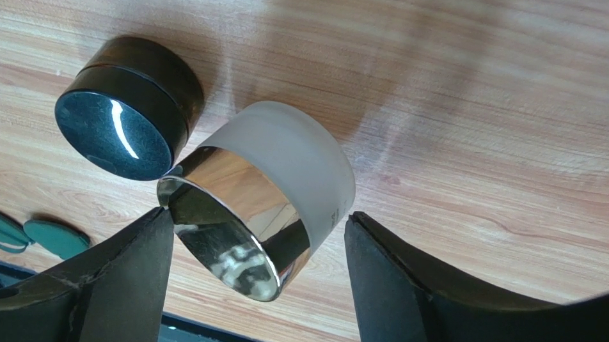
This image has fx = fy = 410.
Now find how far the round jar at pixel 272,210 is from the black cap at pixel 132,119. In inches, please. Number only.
2.2
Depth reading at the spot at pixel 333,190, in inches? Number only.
5.4
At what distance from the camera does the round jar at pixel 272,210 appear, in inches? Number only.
4.8
